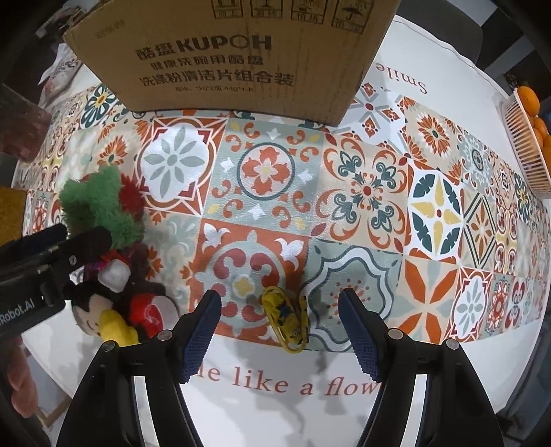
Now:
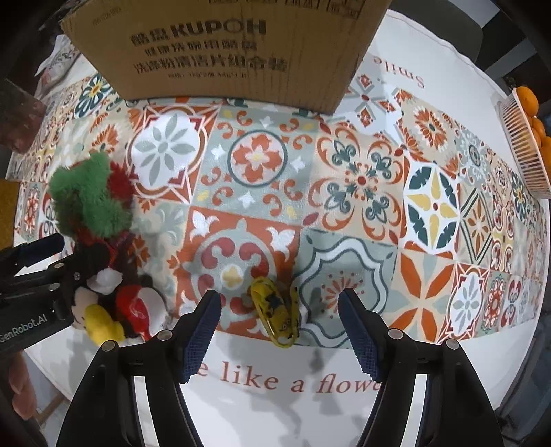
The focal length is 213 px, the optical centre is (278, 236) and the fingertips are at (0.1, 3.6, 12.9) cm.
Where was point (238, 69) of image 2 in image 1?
[244, 83]
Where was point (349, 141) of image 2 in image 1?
[354, 152]
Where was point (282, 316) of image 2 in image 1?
[293, 323]
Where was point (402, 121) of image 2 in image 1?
[405, 129]
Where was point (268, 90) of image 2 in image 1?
[275, 103]
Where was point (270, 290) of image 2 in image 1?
[281, 299]
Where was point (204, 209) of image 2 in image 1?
[215, 221]
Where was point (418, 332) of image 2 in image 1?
[422, 336]
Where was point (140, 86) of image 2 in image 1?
[147, 98]
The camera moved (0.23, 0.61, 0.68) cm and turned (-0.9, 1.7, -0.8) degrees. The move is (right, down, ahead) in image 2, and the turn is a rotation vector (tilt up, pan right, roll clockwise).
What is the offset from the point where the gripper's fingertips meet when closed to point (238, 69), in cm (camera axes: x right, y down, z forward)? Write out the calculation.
In image 1: (244, 83)
Lens distortion: too large to triangulate
Depth by eye ≈ 12.1 cm
Right of the camera ≈ -3.1 cm
Down from the camera ≈ -12.6 cm
Offset = (right, down, depth) - fingertips = (-3.1, -12.6, 12.1) - (0.1, 3.6, 12.9) = (-3.2, -16.2, -0.8) cm
Would closing now pinch that exact spot? no
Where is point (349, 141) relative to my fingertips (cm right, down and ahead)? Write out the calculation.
In image 1: (354, 152)
Lens distortion: too large to triangulate
Depth by eye ≈ 17.2 cm
Right of the camera ≈ 6.4 cm
Down from the camera ≈ -8.7 cm
Offset = (right, down, depth) - fingertips = (6.4, -8.7, 17.2) - (0.1, 3.6, 12.9) = (6.3, -12.3, 4.3) cm
Would closing now pinch that exact spot? no
